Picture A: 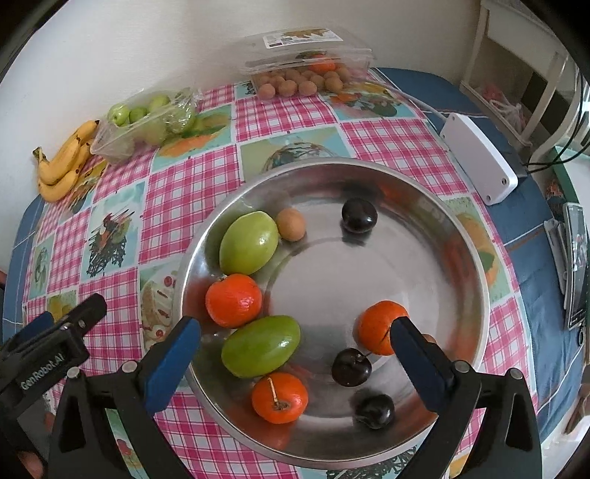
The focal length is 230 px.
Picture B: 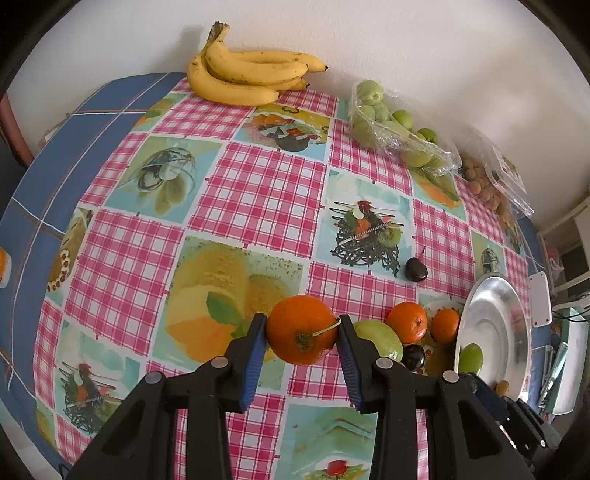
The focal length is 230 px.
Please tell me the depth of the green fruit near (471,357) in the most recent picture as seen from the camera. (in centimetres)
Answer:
18.5cm.
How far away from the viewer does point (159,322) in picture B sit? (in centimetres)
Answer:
16.6cm.
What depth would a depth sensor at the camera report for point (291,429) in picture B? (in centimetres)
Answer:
15.7cm.
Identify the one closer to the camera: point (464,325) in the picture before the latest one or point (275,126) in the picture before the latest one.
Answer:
Point (464,325) in the picture before the latest one.
